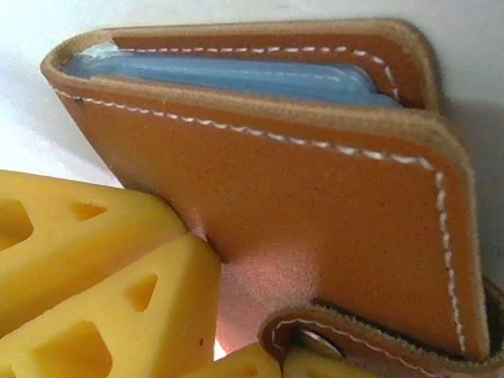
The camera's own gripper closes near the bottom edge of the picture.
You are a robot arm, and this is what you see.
Q1. how far should the hand go to the side and up or down to be in front of the card holder @ (333,207)
A1. 0.5 centimetres right and 4.2 centimetres up.

